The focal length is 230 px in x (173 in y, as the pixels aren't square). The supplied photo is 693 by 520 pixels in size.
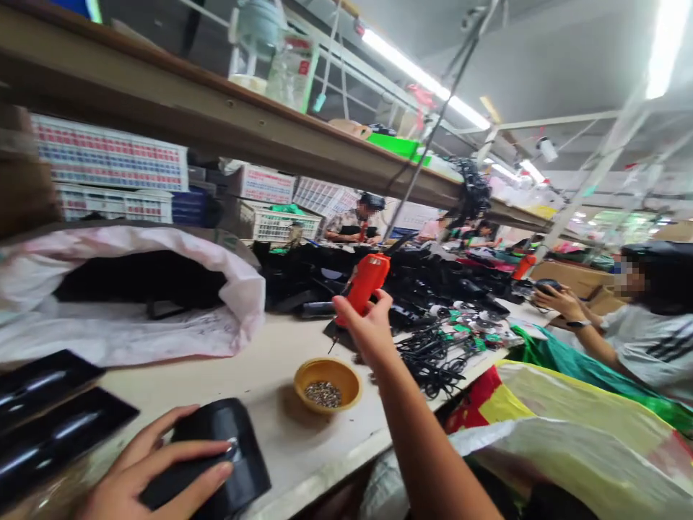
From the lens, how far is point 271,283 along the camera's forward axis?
0.660m

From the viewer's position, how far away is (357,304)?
367 millimetres

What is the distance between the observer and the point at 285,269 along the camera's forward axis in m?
0.763

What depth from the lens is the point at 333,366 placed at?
0.455 metres

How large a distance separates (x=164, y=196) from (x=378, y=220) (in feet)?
4.927

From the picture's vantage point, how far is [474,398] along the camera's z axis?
0.540m

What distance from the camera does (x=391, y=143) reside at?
1.516 ft

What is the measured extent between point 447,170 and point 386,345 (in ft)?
2.187

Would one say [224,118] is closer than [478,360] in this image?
Yes

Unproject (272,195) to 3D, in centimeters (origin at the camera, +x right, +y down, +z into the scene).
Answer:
(-85.1, -97.2, 256.1)

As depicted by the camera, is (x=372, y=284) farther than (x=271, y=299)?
No

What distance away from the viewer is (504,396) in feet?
1.556

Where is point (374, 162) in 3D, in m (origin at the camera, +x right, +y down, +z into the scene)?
(0.049, -0.231, 0.406)

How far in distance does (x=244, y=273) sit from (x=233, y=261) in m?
0.036

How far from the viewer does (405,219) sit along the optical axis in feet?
9.911

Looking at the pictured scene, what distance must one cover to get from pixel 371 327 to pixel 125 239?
0.394 m

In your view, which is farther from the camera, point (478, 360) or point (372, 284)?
point (478, 360)

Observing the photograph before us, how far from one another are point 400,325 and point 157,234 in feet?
2.013

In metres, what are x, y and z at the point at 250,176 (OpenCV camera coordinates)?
(-0.989, -1.135, 2.292)

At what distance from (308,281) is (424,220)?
3.129 meters

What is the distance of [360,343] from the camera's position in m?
0.287
